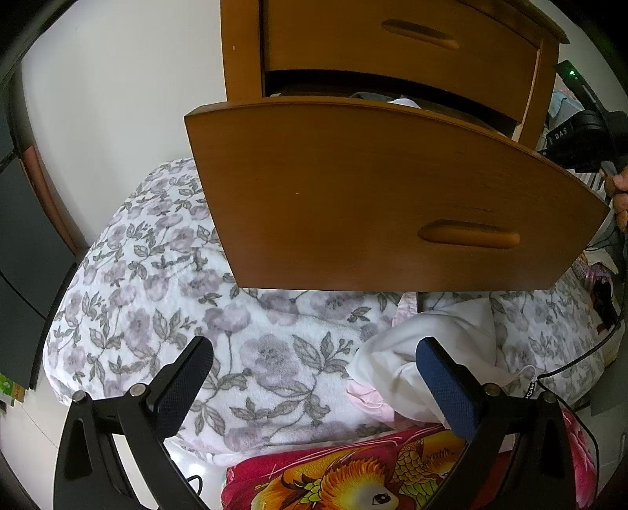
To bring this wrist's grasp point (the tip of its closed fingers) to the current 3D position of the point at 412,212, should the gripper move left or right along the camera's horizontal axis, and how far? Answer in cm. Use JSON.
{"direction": "right", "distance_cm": 6.3}

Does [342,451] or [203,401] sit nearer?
[342,451]

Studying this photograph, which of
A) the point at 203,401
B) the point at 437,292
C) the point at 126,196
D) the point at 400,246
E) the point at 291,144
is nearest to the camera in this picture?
the point at 291,144

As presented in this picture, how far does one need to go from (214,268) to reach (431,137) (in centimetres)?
35.4

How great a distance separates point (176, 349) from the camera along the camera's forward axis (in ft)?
0.92

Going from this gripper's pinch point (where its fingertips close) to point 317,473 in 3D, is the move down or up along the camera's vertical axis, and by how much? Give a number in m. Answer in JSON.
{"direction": "down", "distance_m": 0.138}

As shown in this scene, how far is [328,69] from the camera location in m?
0.21

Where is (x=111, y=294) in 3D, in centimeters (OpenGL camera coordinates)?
(-37.3, -4.8, -32.6)

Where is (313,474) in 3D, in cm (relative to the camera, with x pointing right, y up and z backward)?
(0.0, -17.4, -14.8)

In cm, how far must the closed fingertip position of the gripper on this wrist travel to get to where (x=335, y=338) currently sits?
18.1

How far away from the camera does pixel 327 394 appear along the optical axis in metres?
0.26

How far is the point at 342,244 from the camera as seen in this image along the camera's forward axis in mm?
168

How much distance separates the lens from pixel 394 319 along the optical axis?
291mm

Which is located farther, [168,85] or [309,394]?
[168,85]

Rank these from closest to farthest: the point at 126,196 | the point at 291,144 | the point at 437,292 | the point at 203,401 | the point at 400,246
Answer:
the point at 291,144 → the point at 400,246 → the point at 203,401 → the point at 437,292 → the point at 126,196

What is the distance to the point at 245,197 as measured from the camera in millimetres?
135

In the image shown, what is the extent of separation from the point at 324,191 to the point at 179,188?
1.820 feet

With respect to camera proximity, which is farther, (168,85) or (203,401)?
(168,85)

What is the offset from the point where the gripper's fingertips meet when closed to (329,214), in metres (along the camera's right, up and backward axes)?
(0.010, 0.068, -0.016)

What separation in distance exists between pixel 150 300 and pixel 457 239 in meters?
0.42

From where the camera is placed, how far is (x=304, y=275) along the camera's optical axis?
7.77 inches

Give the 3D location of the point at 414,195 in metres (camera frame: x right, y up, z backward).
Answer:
(0.060, 0.044, -0.130)

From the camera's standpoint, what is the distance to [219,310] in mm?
322

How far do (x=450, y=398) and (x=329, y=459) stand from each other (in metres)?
0.16

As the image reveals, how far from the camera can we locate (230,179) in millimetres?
124

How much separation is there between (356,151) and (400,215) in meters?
0.05

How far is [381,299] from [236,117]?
0.30 m
